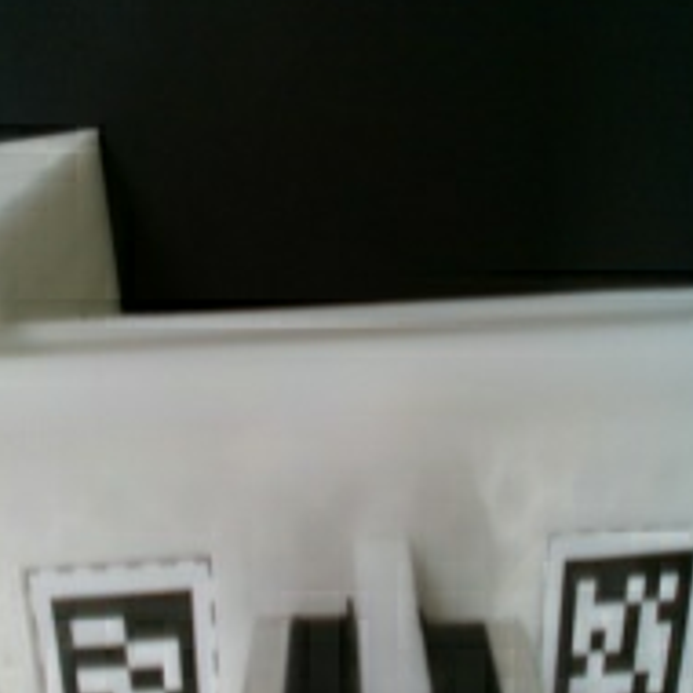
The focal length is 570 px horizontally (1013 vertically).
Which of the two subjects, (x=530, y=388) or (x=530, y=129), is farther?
(x=530, y=129)

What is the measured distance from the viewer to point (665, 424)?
0.11 metres

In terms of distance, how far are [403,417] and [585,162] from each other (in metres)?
0.06

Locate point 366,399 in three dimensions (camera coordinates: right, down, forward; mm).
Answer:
(4, 5, 105)

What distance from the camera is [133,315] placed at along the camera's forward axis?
0.14 meters

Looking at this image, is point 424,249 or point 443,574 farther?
point 424,249

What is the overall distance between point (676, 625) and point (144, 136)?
126 mm

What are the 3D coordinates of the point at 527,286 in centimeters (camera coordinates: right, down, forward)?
(4.3, -0.8, 13.7)

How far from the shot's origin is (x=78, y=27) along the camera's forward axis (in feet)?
0.40

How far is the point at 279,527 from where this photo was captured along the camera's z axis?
110mm

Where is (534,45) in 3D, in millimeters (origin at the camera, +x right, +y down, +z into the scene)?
(41, -37, 126)

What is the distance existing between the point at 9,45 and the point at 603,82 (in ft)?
0.42

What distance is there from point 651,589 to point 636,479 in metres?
0.01

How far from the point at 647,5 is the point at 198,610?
0.387 feet

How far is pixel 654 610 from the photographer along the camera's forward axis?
0.385ft

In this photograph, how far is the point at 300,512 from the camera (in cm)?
10.9

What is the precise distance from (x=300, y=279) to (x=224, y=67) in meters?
0.03

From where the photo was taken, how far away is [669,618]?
118 mm

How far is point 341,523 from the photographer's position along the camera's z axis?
0.11 metres

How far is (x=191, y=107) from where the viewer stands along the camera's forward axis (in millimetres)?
125
